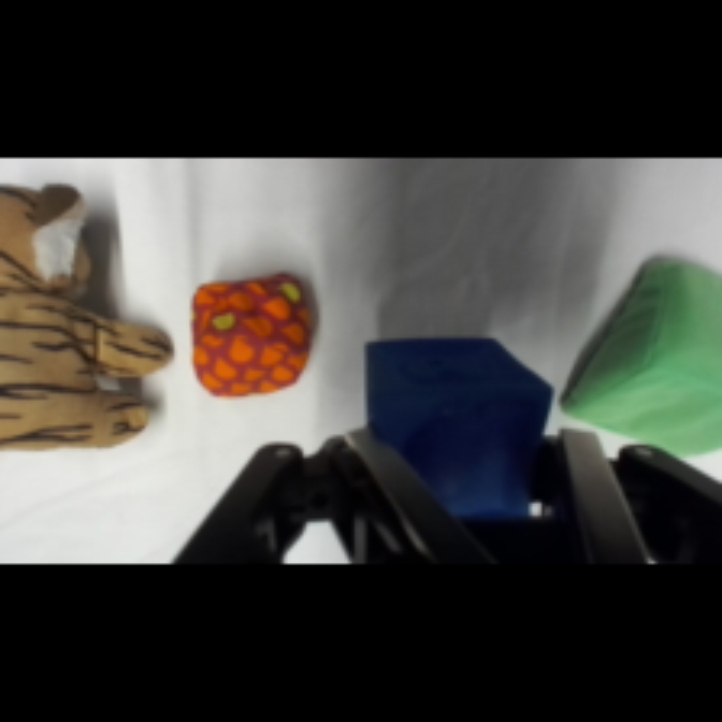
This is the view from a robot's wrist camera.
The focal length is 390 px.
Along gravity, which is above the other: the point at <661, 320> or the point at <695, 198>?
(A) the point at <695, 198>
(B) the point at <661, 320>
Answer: (B) the point at <661, 320>
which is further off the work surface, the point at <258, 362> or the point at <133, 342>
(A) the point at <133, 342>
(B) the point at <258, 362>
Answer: (B) the point at <258, 362>
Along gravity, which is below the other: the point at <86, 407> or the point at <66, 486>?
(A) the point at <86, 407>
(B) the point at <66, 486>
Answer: (B) the point at <66, 486>
